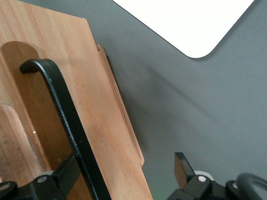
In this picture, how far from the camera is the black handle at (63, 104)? 12.3 centimetres
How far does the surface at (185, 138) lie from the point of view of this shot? 37.5 centimetres
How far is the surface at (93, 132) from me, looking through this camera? 19.3 centimetres
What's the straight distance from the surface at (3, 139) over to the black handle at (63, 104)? 5.2 centimetres
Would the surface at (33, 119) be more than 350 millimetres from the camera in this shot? nope
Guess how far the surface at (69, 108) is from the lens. 12.7 centimetres
